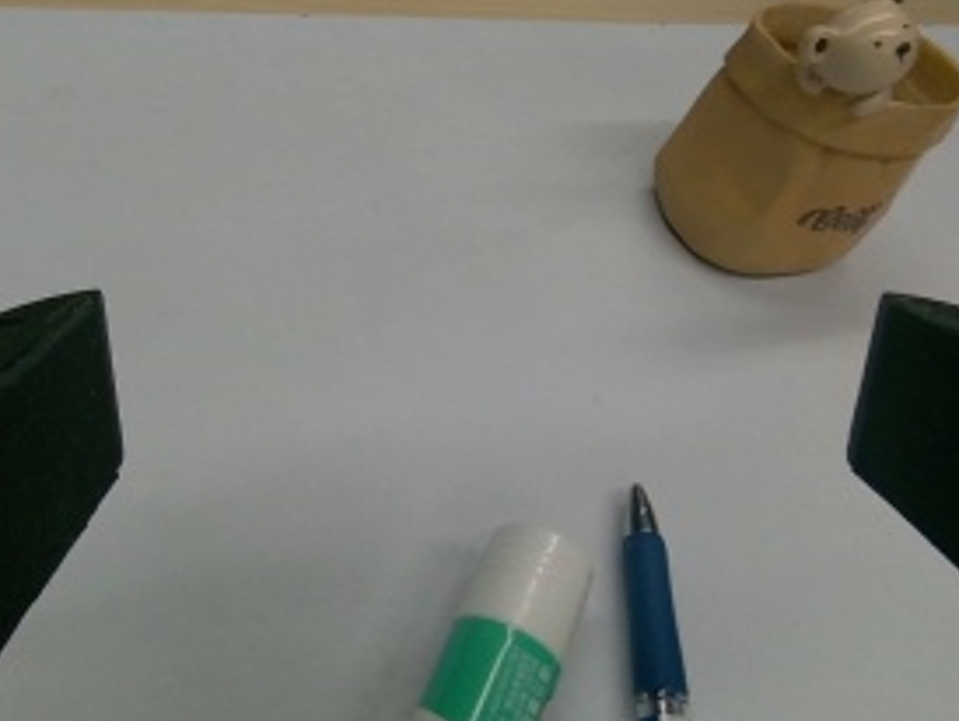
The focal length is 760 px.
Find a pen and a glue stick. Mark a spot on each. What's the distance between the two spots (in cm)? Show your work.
Pen: pixel (663, 698), depth ≈ 17.0 cm
Glue stick: pixel (491, 684), depth ≈ 15.2 cm
Gap in the image plane ≈ 4.2 cm
Depth gap = 17.0 - 15.2 = 1.8 cm
Total distance = √(gap in the image plane² + depth gap²) = √(4.2² + 1.8²) = 4.6 cm
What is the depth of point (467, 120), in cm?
32.4
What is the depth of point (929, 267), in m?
0.31
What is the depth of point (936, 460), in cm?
8.2
